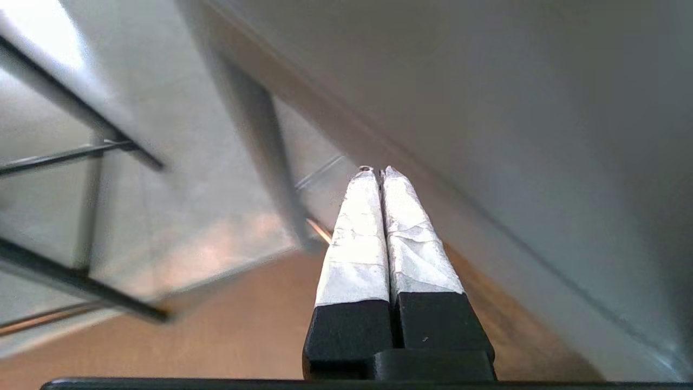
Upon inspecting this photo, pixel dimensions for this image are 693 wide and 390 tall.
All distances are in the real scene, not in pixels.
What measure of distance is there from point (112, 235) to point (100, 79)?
542 millimetres

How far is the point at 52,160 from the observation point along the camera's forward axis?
70.4cm

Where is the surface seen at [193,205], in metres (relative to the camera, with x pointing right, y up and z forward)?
(-0.355, -0.015, 0.799)

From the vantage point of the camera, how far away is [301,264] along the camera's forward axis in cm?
72.5

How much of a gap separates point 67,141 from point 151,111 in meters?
0.221

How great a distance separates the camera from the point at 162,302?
68.7 cm

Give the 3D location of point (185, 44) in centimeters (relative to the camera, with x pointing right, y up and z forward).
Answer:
(-51.2, 48.3, 109.4)

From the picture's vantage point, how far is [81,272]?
0.510m

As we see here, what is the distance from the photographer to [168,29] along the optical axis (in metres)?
1.133

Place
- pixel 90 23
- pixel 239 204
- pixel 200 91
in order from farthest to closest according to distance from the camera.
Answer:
pixel 90 23, pixel 200 91, pixel 239 204

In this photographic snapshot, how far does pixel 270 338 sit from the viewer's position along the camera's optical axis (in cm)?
65.2

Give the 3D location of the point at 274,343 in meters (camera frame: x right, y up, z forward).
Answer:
(-0.137, -0.270, 0.648)

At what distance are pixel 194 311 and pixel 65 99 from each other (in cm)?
43.8

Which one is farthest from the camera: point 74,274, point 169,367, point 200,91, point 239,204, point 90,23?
point 90,23

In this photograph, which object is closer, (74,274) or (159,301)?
(74,274)

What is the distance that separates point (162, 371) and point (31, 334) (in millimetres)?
271

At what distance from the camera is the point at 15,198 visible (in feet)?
2.656

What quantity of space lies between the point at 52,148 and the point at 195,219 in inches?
18.49

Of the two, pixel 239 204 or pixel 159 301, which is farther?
pixel 239 204

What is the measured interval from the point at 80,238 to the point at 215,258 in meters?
0.319

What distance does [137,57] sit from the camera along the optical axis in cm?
106.7

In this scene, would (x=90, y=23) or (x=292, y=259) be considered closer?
(x=292, y=259)

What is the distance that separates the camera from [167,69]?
40.83 inches
